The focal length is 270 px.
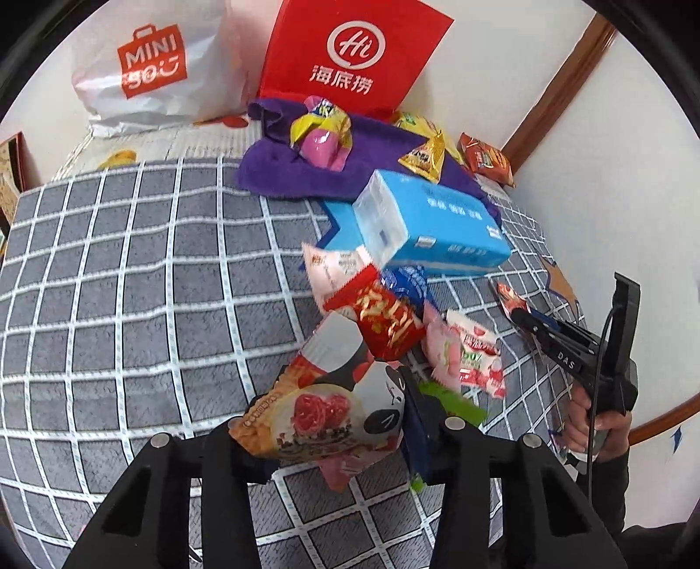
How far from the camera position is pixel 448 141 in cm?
46.4

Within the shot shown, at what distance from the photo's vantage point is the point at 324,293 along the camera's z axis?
0.179 metres

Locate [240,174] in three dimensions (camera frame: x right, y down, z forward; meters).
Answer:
(-0.100, -0.123, 0.222)

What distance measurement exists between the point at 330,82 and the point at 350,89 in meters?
0.034

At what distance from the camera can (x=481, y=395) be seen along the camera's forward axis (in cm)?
20.4

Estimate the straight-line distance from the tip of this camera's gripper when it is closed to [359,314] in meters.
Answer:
0.054

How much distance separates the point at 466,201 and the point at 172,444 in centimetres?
31.2

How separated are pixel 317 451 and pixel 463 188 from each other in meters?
0.423

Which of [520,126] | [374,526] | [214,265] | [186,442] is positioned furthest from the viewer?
[520,126]

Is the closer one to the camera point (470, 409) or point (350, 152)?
point (470, 409)

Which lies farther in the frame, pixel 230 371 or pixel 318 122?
pixel 318 122

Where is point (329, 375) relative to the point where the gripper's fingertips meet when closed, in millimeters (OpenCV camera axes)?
(-4, -13, -51)

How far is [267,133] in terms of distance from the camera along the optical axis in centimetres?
26.8

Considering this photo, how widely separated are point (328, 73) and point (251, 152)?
21.8 centimetres

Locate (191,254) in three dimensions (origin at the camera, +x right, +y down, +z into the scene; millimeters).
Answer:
(-115, -37, 177)

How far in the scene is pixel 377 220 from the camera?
22.9 cm

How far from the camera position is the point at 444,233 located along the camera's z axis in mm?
210

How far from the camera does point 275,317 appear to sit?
180mm

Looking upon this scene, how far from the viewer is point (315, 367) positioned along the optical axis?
81 millimetres

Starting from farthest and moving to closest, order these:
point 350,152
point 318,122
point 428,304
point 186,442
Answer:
point 350,152
point 318,122
point 428,304
point 186,442

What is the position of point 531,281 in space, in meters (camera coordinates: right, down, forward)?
(0.296, -0.035, 0.350)

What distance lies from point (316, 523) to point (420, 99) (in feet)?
2.262

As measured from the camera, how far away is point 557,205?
0.527 m

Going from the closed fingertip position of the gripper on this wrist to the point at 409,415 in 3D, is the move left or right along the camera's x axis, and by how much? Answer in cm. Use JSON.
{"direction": "right", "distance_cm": 2.2}

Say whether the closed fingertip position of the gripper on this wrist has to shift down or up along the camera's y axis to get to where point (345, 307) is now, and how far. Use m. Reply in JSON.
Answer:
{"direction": "up", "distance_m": 0.032}

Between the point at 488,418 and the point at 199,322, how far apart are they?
0.795 feet

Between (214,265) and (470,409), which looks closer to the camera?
(470,409)
